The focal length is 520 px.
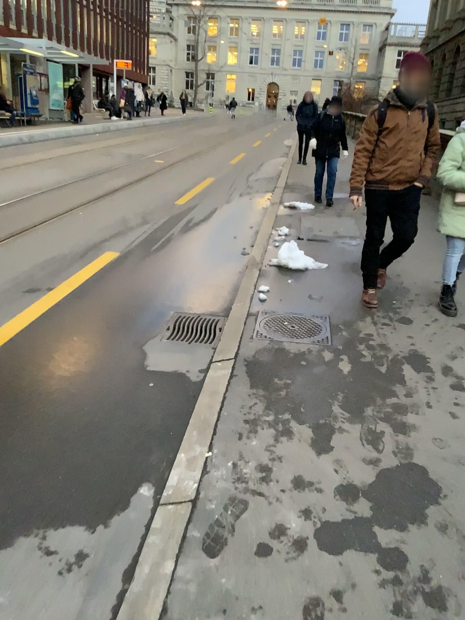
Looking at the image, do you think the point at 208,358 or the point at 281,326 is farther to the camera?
the point at 281,326

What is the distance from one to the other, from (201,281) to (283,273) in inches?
29.7

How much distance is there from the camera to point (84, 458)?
7.59 ft

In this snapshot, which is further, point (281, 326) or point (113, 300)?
point (113, 300)

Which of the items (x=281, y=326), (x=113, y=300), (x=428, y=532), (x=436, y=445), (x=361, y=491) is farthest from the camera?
(x=113, y=300)

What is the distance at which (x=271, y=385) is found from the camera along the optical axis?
9.32ft

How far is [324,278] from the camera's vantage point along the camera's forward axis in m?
4.59

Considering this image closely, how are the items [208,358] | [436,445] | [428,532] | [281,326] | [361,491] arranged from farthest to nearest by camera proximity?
[281,326], [208,358], [436,445], [361,491], [428,532]

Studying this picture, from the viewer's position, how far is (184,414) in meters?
2.66

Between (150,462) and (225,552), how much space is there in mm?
650

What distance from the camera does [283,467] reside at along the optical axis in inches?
85.7

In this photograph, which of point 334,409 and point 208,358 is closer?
point 334,409

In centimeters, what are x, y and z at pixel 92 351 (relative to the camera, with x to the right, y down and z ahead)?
(-89, 31, 330)

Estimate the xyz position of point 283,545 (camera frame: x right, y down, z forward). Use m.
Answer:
(0.18, 0.84, 1.79)

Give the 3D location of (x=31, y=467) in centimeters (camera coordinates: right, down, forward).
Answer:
(-87, 71, 224)

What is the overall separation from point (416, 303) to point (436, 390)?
1.44m

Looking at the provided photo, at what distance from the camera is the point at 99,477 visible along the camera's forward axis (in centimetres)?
220

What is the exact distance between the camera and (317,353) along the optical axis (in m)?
3.22

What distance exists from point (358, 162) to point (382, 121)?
321 mm

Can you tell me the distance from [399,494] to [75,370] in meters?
1.92

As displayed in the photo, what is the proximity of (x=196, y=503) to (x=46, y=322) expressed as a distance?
2.20 meters

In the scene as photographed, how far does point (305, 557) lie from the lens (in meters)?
1.74

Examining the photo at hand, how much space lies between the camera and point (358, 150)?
3.77m
